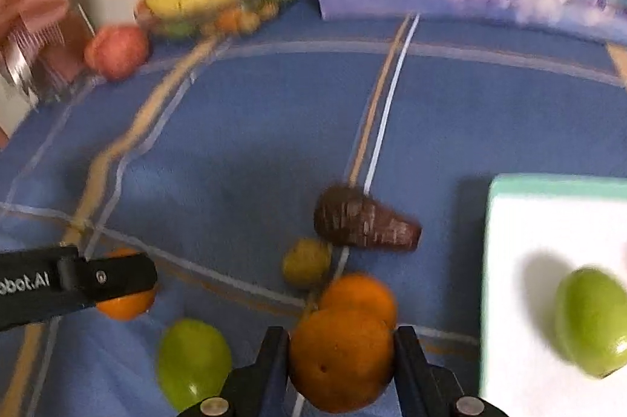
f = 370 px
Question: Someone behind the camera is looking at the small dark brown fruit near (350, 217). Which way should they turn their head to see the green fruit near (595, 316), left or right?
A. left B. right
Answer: B. right

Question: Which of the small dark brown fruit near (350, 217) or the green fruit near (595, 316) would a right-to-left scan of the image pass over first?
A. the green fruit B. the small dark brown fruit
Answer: A. the green fruit

